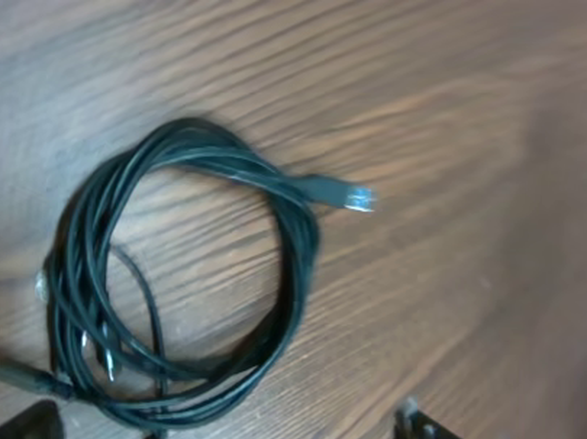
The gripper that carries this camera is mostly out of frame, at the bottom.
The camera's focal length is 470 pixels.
How far does the arm still need to advance before the fingertips are even with the small USB plug at (326, 190)?
A: 2.6 centimeters B: 4.8 centimeters C: 8.8 centimeters D: 16.4 centimeters
-> D
Is the gripper more to the left than the small USB plug at (326, 190) is?
A: Yes B: No
-> A
